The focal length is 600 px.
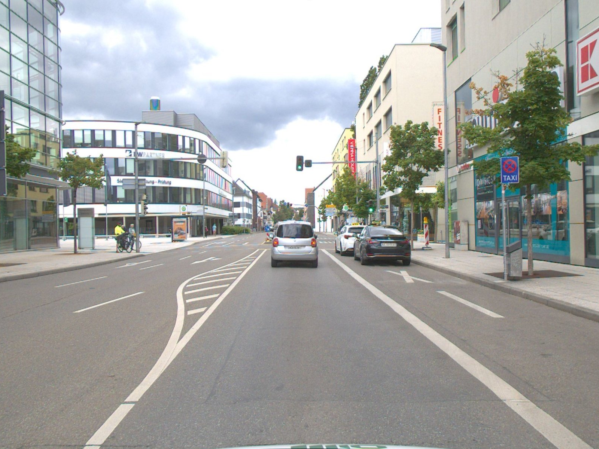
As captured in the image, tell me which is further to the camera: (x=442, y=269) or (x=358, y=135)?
(x=358, y=135)

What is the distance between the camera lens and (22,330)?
888 centimetres

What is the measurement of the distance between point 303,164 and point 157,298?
103ft

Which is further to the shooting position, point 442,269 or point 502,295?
point 442,269

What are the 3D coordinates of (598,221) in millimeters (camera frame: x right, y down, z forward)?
(8592, -74, 17267)

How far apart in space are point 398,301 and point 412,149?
20058 millimetres

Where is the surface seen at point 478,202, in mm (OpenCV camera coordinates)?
(8321, -951, 27977)

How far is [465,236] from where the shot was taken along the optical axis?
96.1 ft

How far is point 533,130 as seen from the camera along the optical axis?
53.1 ft

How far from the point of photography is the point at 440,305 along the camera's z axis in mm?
11171

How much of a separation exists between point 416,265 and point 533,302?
1044cm

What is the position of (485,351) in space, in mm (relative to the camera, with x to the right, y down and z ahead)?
(2192, 1428, 7122)

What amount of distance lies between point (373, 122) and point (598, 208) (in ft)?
155

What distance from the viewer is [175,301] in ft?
38.0

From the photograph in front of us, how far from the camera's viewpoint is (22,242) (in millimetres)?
36978

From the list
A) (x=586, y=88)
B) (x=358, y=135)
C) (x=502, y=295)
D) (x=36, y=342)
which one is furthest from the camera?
(x=358, y=135)

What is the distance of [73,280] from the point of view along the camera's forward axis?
17942 millimetres

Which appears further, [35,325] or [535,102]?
[535,102]

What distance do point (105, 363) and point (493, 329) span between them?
17.6 ft

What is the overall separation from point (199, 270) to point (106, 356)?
12860 millimetres

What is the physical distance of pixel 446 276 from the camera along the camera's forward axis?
17.7 metres

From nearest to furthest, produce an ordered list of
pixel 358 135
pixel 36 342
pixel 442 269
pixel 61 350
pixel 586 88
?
pixel 61 350 < pixel 36 342 < pixel 586 88 < pixel 442 269 < pixel 358 135

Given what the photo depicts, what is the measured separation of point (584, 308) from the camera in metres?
10.1
